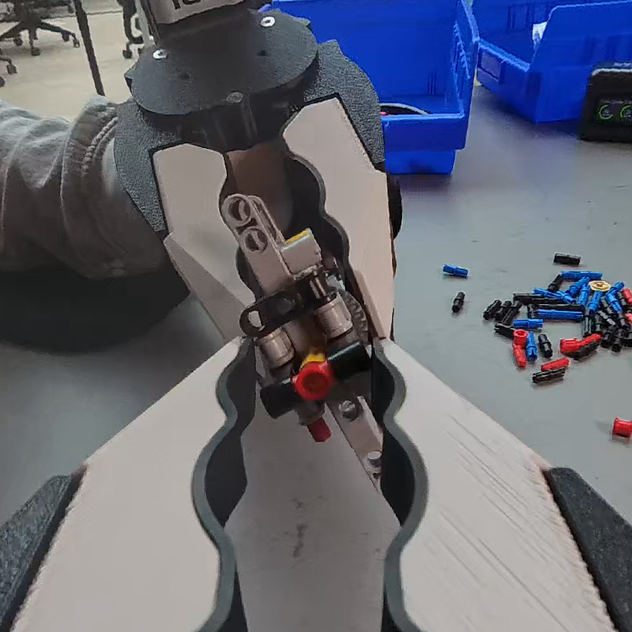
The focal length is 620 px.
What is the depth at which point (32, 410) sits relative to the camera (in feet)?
1.03

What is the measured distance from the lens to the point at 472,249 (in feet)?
1.44

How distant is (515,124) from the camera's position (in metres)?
0.67

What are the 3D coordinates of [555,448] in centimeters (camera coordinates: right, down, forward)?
(10.6, 6.1, 26.9)

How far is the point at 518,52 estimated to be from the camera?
818 mm

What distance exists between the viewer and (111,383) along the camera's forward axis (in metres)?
0.33

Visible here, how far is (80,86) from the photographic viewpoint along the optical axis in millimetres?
4057

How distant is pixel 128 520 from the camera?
0.08 m

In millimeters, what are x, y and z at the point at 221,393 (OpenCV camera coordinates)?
(-17, 15, 113)

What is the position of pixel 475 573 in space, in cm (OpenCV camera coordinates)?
(2.0, 3.3, 7.4)

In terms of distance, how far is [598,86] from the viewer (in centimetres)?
58.9

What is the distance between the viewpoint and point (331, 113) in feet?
0.77
